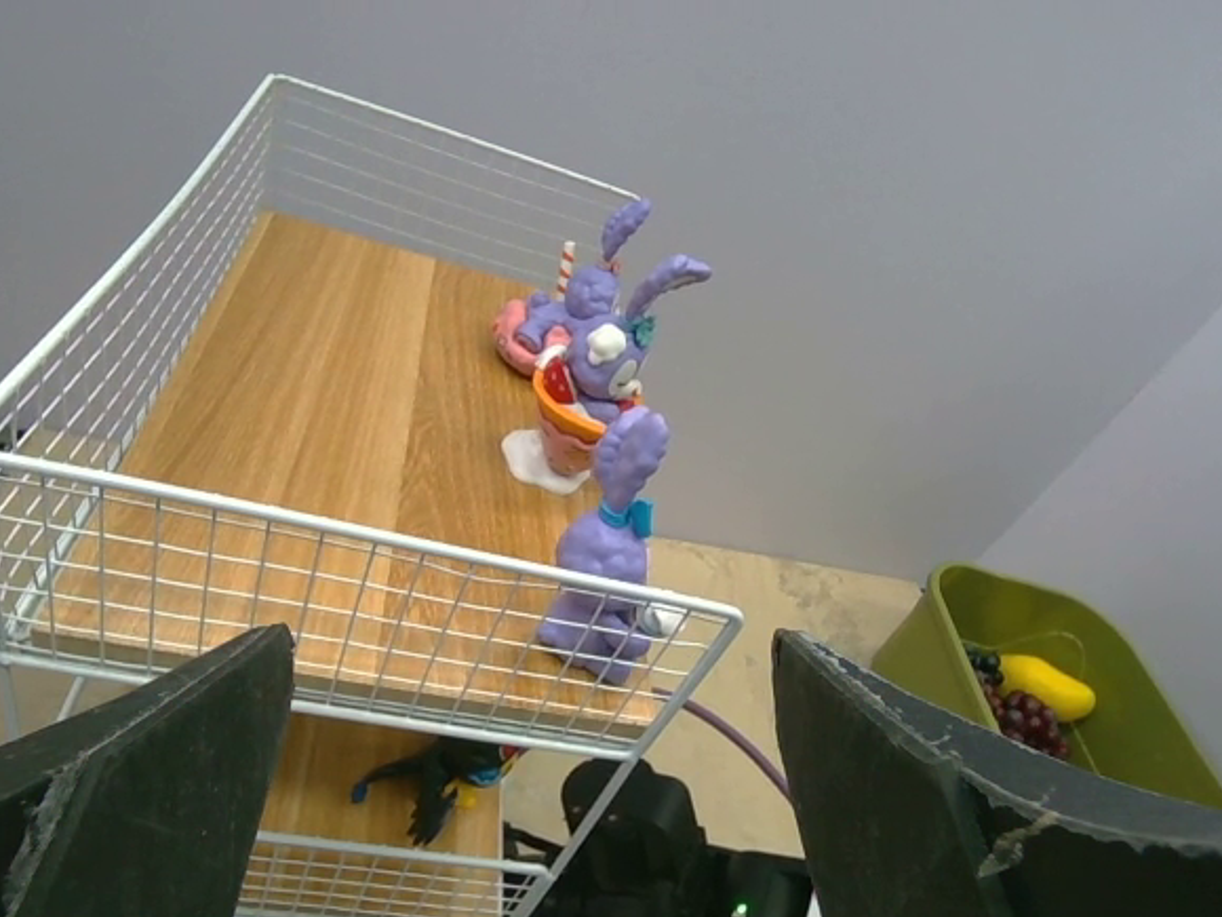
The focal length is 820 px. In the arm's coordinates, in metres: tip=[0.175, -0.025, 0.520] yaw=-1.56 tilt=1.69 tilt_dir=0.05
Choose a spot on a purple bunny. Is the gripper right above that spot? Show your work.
Purple bunny: at (605, 542)
Going straight down, the gripper lands at: (412, 875)
Offset right in the image ≈ 0.037 m
Offset up in the image ≈ 0.085 m
Image right, in the arm's axes = (cos(yaw), sin(yaw)) = (cos(-1.56), sin(-1.56)) = (0.011, -1.000)
Image up, in the arm's axes = (-sin(yaw), cos(yaw)) = (1.000, 0.011)
Move = offset right × image right + offset up × image up = 0.037 × (0.011, -1.000) + 0.085 × (1.000, 0.011) = (0.085, -0.036) m
New position = tip + move = (0.175, -0.025) + (0.085, -0.036) = (0.260, -0.061) m
Length of the move = √(0.085² + (-0.036)²) = 0.092 m
Lined up (within 0.02 m)? 0.092 ≥ 0.02, so no
